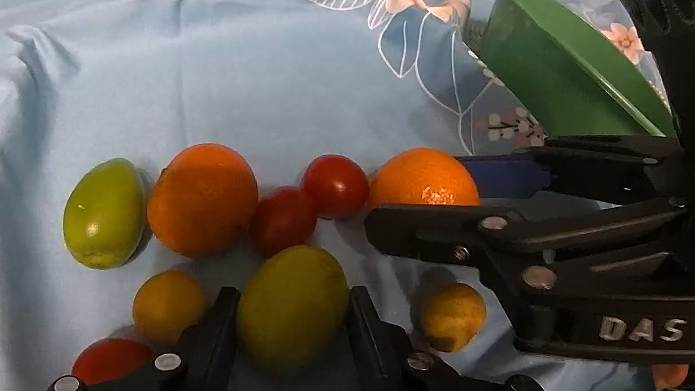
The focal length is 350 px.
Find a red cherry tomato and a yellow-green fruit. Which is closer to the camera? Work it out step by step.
Red cherry tomato: pixel (334, 182), depth ≈ 13.8 cm
Yellow-green fruit: pixel (293, 307), depth ≈ 9.8 cm
Comparison: 9.8 < 13.8
Answer: yellow-green fruit
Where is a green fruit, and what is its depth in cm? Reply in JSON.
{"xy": [104, 210], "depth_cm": 10.9}
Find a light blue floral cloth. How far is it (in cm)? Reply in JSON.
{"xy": [114, 11], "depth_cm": 18.1}
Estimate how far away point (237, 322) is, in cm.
10.2
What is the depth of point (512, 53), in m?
0.178
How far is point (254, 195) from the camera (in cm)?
12.4
